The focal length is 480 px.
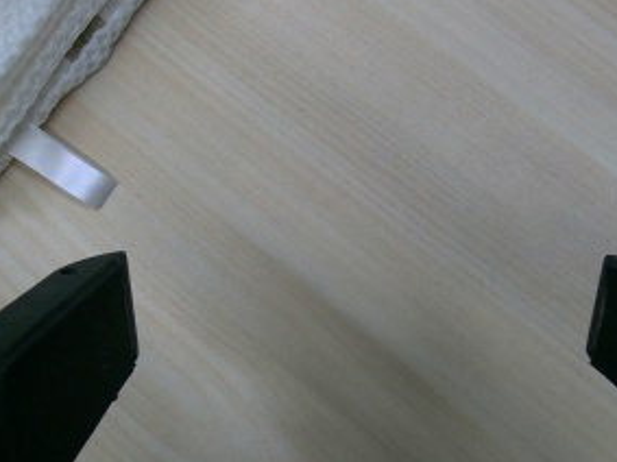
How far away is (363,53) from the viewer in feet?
0.469

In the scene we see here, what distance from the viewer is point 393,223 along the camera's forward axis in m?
0.137

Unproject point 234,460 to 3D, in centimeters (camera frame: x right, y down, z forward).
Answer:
(-2.1, 6.5, 13.3)

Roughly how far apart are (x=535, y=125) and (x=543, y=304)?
5.2cm

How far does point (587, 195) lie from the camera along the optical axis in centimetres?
13.4

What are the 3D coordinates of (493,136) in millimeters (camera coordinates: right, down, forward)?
(54, -28, 138)

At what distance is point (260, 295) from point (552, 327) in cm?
8.3

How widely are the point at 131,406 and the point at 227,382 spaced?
0.094 feet

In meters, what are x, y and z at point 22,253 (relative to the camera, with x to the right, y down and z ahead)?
(-0.086, 0.007, 0.144)

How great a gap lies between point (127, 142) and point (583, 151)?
13.5 cm

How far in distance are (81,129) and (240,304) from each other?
73mm

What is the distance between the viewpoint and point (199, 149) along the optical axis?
0.143m

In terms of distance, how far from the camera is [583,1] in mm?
140

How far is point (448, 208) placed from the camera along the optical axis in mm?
137

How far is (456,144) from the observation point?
0.138 metres

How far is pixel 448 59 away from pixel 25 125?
0.130 m

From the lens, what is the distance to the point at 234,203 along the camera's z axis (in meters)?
0.141

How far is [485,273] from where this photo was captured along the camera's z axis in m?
0.134
